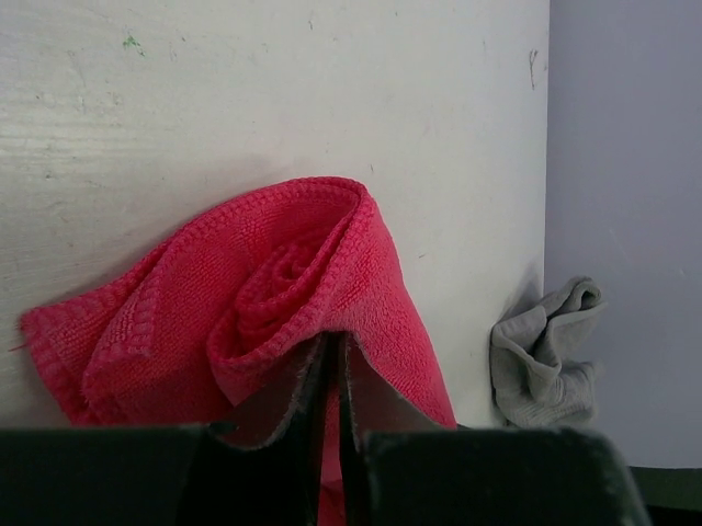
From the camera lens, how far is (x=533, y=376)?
41.3 cm

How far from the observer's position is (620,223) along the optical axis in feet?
1.996

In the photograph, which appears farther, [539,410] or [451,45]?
[539,410]

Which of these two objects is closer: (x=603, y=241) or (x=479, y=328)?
(x=479, y=328)

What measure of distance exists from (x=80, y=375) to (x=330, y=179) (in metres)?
0.097

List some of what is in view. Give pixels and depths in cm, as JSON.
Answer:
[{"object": "pink towel", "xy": [285, 284], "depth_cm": 13.7}, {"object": "white table", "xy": [219, 88], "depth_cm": 14.8}, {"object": "wall", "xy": [625, 164], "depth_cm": 58.9}, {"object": "grey towel", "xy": [543, 351], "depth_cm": 44.0}]

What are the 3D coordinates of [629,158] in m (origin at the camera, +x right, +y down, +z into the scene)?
(0.375, -0.150, 0.586)

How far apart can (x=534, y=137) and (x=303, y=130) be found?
1.432ft

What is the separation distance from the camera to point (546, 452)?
0.033 m

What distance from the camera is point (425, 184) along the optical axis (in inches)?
11.20

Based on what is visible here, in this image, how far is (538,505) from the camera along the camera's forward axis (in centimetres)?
3.0

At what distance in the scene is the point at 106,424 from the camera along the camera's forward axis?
11.4 cm

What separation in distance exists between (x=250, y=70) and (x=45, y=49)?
6.8 centimetres

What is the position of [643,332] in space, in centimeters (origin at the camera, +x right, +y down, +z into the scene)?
(42.0, 9.7, 62.4)

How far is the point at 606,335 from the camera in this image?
0.653 metres

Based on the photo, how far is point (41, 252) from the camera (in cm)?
10.7

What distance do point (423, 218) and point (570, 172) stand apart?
0.450 metres

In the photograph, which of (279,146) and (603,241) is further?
(603,241)
